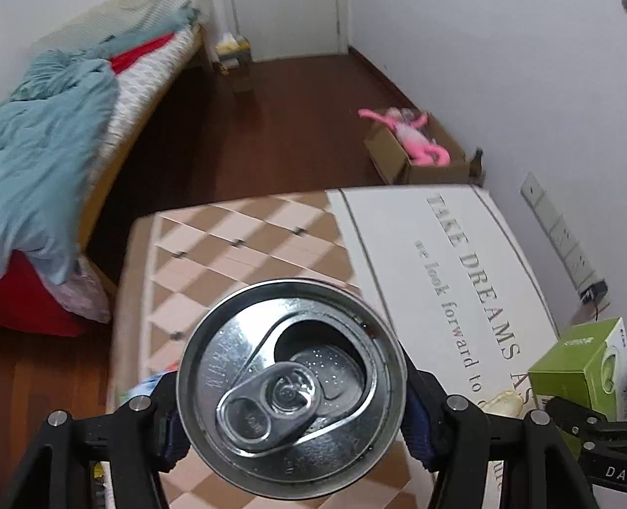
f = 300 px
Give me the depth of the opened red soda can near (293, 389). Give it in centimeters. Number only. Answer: 6.8
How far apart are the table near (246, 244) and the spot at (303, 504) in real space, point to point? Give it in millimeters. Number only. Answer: 319
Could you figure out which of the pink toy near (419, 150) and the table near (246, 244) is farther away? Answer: pink toy
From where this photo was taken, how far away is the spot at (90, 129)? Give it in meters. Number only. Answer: 0.534
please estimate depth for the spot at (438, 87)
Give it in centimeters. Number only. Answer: 113.6
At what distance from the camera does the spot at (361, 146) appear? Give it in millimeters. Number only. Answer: 1286
